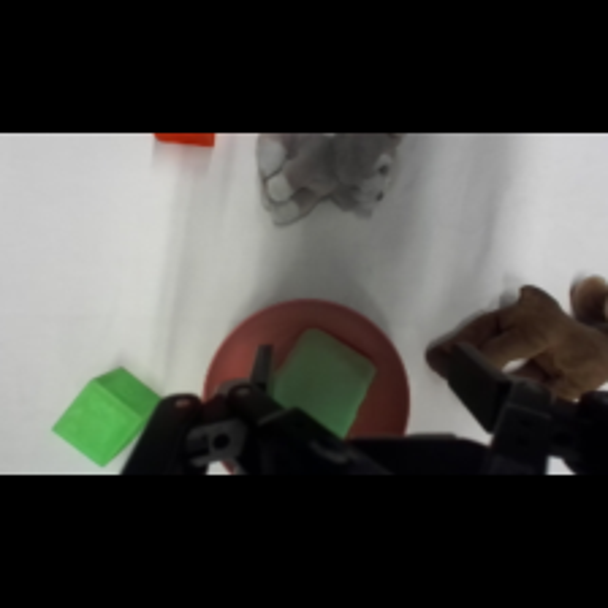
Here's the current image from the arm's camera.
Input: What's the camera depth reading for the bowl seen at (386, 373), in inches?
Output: 11.5 inches.
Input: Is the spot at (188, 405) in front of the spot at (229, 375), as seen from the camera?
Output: Yep.
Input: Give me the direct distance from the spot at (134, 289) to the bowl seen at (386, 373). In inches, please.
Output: 10.2 inches.
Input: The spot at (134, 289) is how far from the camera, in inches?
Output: 13.1 inches.
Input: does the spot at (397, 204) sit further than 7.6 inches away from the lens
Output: Yep.
